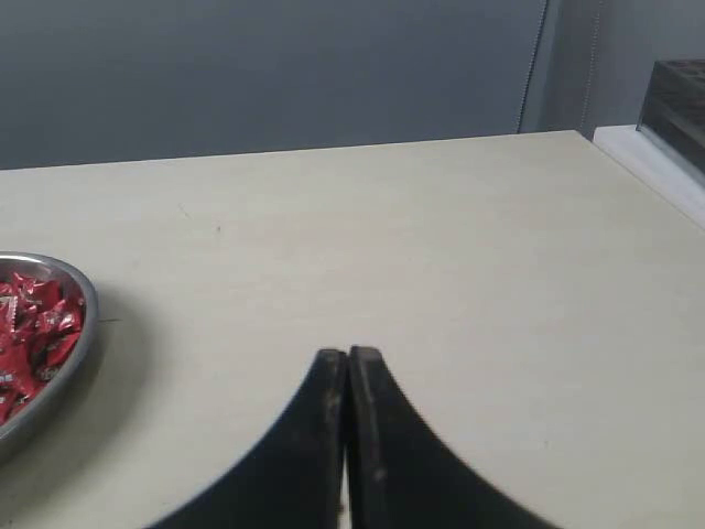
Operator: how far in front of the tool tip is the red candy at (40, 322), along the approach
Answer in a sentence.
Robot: Projected onto the approach axis, the distance from the fingertips to the red candy at (40, 322) comes to 0.241 m.
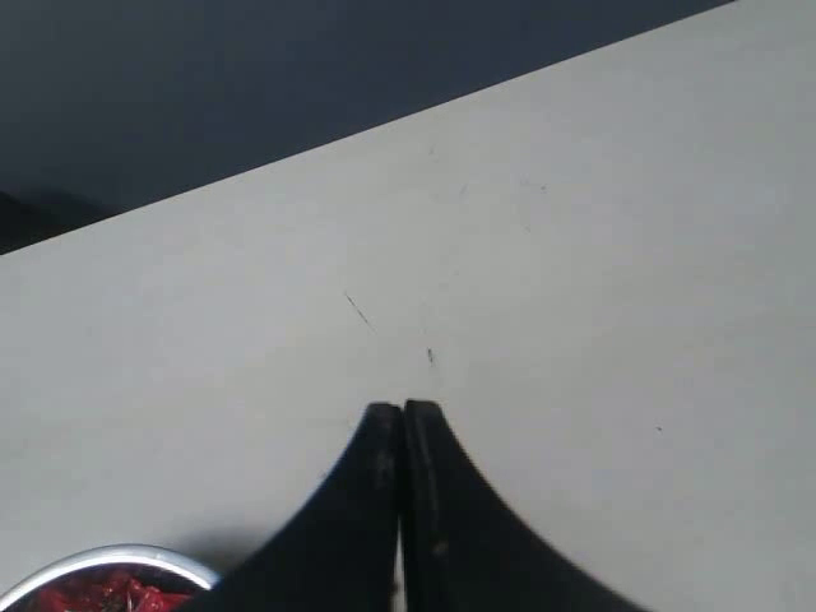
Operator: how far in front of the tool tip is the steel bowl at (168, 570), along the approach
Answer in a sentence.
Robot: Projected onto the approach axis, the distance from the fingertips to the steel bowl at (168, 570) comes to 0.124 m.
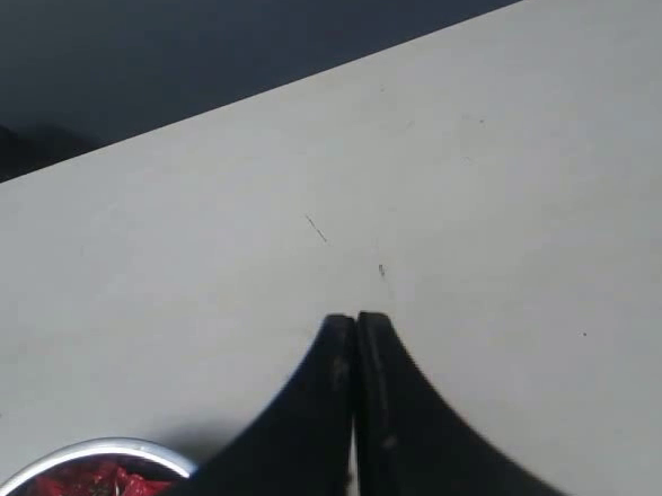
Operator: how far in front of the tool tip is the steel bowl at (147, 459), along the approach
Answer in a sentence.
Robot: Projected onto the approach axis, the distance from the fingertips to the steel bowl at (147, 459) comes to 0.127 m.
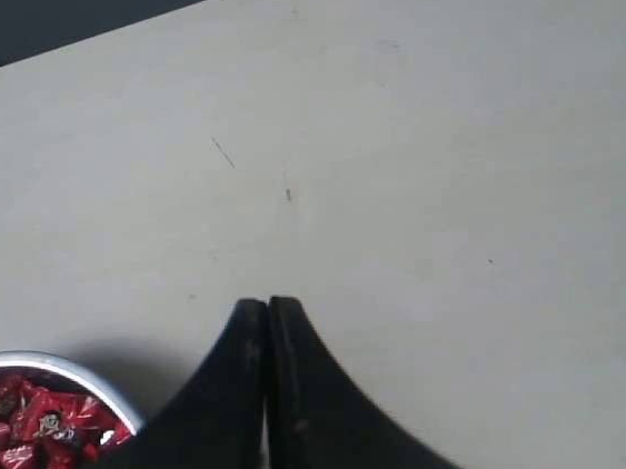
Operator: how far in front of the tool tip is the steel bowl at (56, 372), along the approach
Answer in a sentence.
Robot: Projected onto the approach axis, the distance from the fingertips to the steel bowl at (56, 372) comes to 0.137 m.
